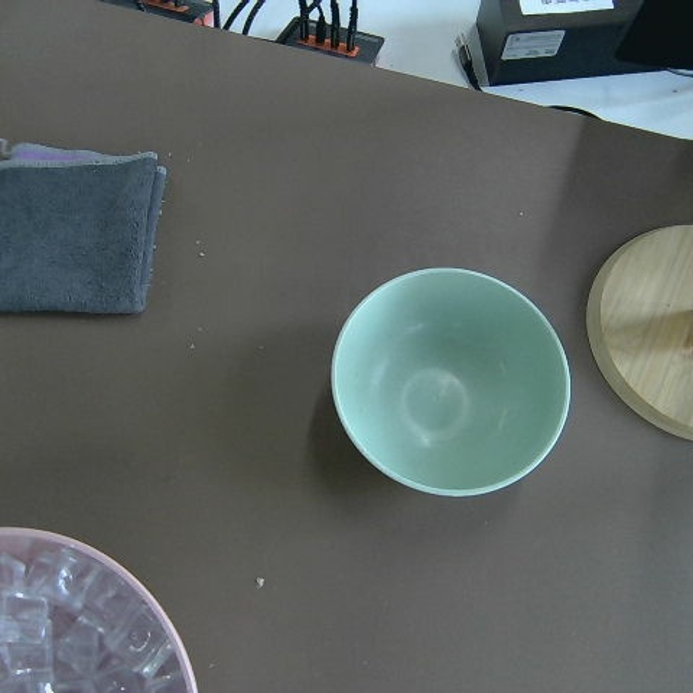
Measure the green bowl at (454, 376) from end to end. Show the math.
True size: about 13.3 cm
Opposite edges: (332, 381), (569, 381)
Size in the image = 569 - 332 = 237 px
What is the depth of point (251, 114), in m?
0.509
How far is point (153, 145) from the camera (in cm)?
50.3
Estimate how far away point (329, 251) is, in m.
0.470
